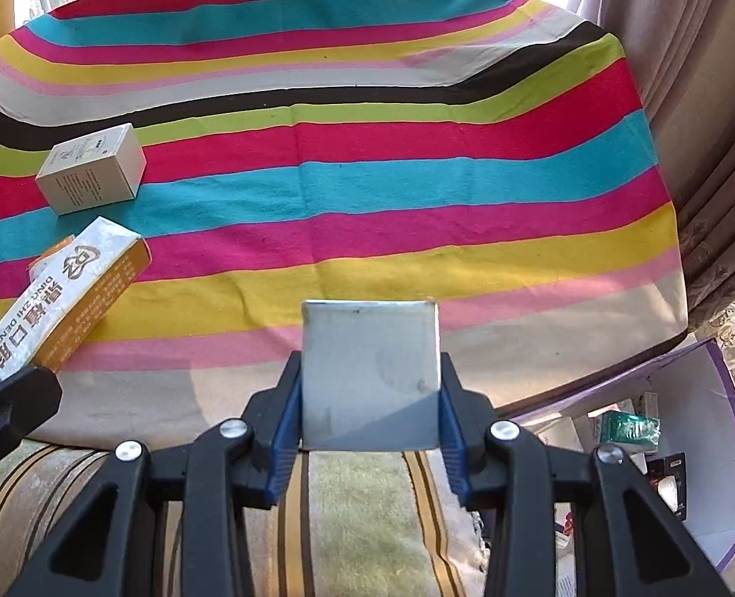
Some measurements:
1. what is distance of the silver box at (370, 374) to the camera
Measure in cm.
9.9 centimetres
2. camera to the spot at pixel (624, 139) distance pls
Measure in cm.
29.6 centimetres
3. I'm checking: the spot at pixel (120, 412) further than 30 centimetres from the camera? Reply YES or NO.
NO
4. In terms of distance from the camera, does the spot at pixel (319, 440) exceed the spot at pixel (494, 181)? Reply YES or NO.
NO
5. The spot at pixel (107, 103) or the spot at pixel (80, 224), which one's closer?
the spot at pixel (80, 224)
6. The spot at pixel (220, 550) — depth? Measure in cm.
4.7 centimetres
